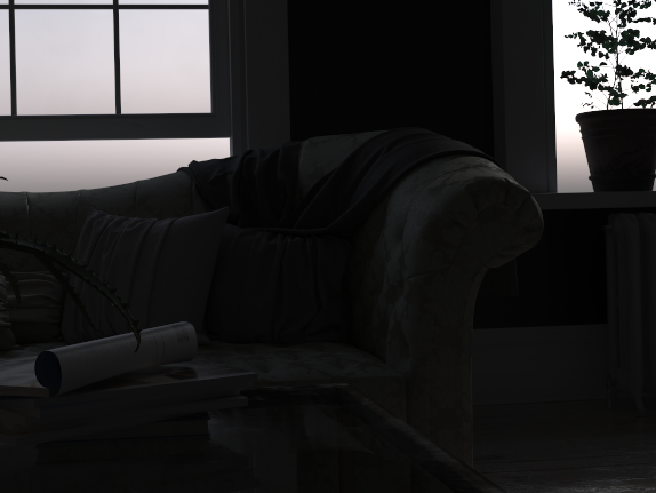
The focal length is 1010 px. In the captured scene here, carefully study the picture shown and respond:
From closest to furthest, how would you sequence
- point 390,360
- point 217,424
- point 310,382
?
point 217,424, point 310,382, point 390,360

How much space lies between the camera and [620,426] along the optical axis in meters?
4.08

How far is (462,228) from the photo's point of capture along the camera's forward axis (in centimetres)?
276

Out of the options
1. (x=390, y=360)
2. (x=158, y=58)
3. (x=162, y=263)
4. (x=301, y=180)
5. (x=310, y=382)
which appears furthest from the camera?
(x=158, y=58)

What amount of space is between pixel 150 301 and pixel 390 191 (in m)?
0.82

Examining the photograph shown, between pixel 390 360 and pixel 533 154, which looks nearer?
pixel 390 360

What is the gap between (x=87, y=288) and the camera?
322 centimetres

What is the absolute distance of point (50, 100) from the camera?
4.09 meters

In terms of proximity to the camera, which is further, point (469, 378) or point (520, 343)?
point (520, 343)

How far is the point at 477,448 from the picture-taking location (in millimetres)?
3712

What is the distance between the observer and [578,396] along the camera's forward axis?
4616 mm

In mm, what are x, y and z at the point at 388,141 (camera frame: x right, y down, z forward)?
(194, -345, 3338)

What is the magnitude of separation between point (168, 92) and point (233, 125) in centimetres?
31

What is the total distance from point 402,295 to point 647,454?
49.8 inches

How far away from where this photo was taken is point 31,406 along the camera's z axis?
3.96 feet

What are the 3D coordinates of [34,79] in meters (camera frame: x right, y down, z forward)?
(-1.21, -0.69, 4.07)

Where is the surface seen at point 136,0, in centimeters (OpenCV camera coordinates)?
(-80, -103, 415)

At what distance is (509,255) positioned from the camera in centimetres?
279

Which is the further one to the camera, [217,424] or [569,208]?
[569,208]

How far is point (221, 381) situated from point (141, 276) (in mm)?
1864

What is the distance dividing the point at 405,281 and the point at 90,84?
6.28 feet

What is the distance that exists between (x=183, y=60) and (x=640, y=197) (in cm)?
200

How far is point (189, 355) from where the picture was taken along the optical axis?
1.44m
